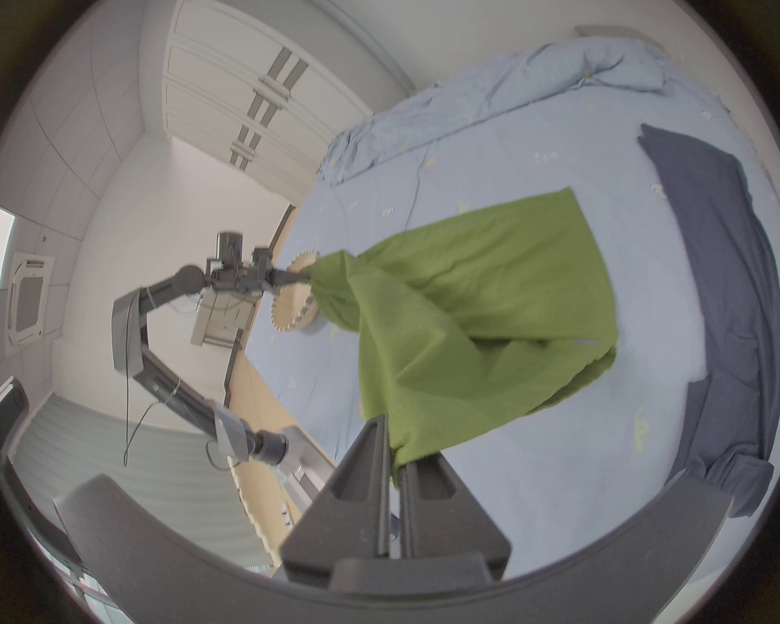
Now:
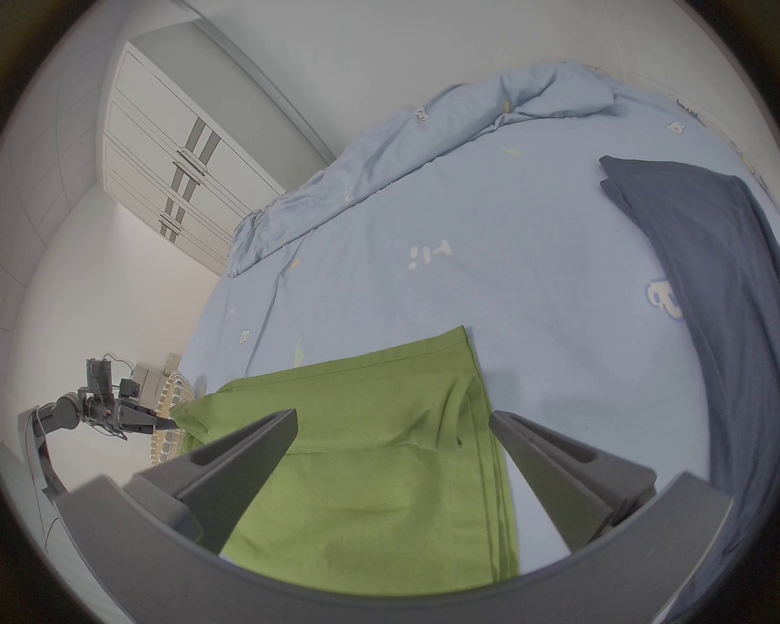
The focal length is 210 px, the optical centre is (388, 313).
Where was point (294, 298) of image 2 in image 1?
[442, 181]
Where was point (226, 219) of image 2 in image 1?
[307, 142]
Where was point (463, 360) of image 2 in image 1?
[570, 198]
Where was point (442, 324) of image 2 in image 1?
[558, 186]
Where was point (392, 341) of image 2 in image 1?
[532, 193]
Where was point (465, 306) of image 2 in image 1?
[568, 180]
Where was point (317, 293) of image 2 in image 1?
[466, 176]
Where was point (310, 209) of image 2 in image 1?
[432, 124]
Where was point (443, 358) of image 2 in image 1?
[561, 198]
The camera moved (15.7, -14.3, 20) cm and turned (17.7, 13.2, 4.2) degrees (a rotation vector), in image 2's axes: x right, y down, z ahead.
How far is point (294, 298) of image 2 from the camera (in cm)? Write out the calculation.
Match in image 1: (442, 181)
Lens distortion: too large to triangulate
Estimated depth ≈ 33.6 cm
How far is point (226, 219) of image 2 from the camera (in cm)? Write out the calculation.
Match in image 1: (307, 142)
Lens distortion: too large to triangulate
Estimated depth ≈ 116.8 cm
